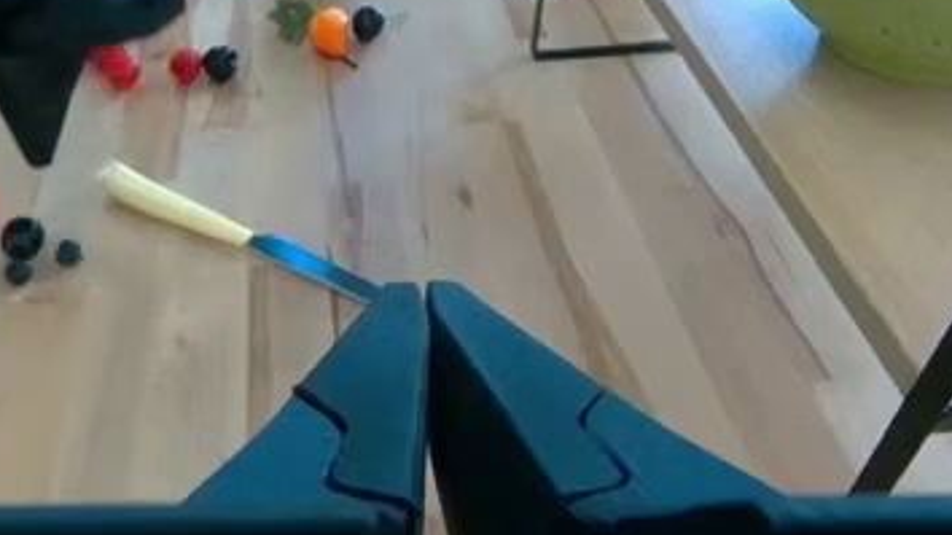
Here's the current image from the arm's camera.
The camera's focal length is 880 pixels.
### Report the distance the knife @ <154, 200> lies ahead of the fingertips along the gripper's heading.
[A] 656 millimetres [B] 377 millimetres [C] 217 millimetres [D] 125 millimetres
B

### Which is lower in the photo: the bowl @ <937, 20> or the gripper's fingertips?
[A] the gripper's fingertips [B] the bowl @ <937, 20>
A

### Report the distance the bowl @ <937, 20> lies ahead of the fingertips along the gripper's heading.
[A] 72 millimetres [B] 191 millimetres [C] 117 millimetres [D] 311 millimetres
B

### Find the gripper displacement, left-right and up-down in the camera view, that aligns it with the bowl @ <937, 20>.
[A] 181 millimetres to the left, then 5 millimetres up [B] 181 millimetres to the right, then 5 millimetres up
B

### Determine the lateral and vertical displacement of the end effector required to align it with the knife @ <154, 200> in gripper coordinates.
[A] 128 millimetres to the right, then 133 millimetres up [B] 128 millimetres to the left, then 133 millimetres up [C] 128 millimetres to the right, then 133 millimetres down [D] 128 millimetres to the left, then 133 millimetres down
D

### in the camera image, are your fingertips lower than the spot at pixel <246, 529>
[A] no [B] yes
A

